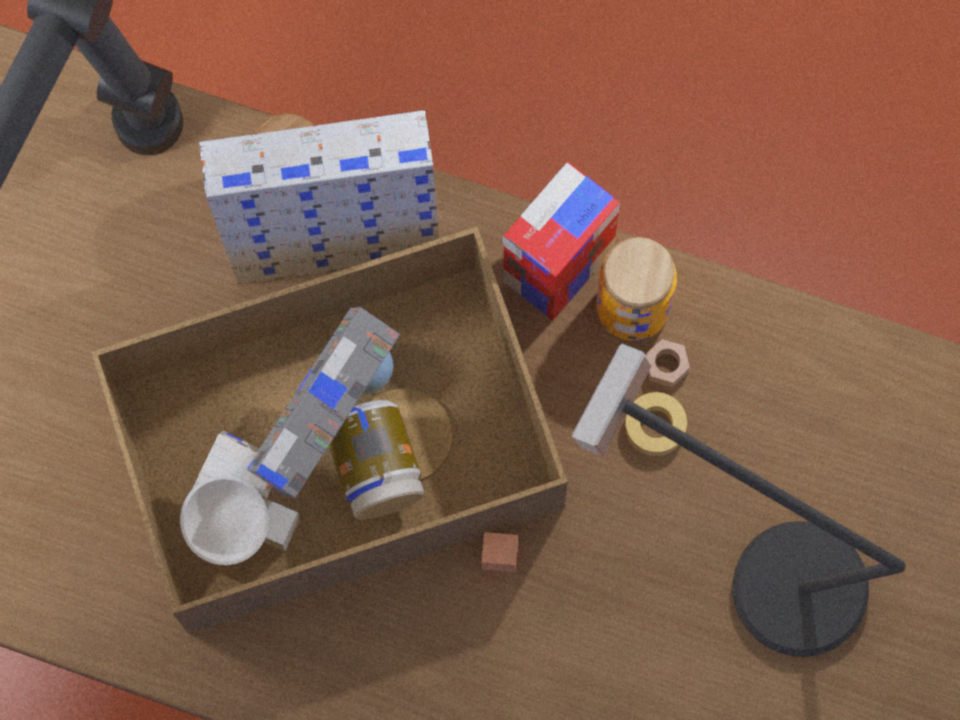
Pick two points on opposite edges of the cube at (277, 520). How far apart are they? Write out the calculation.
True span ≈ 3.8 cm
Opposite edges: (268, 543), (283, 507)
Span in the image = √((283 − 268)² + (543 − 507)²) = 39 px
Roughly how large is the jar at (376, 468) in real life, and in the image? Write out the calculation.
True span ≈ 10.6 cm
Opposite edges: (356, 406), (391, 512)
Span in the image = √((391 − 356)² + (512 − 406)²) = 112 px
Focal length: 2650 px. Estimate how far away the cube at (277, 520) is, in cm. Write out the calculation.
Depth = focal length × true span ÷ span in the image = 2650 × 3.8 ÷ 39 = 258.2 cm
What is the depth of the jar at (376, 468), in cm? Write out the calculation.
Depth = focal length × true span ÷ span in the image = 2650 × 10.6 ÷ 112 = 250.8 cm
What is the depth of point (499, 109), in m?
3.407
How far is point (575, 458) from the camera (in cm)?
256.2
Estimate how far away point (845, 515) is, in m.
2.545
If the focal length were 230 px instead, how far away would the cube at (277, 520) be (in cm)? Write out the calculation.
Depth = focal length × true span ÷ span in the image = 230 × 3.8 ÷ 39 = 22.4 cm
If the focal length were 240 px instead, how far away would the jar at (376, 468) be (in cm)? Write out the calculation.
Depth = focal length × true span ÷ span in the image = 240 × 10.6 ÷ 112 = 22.7 cm
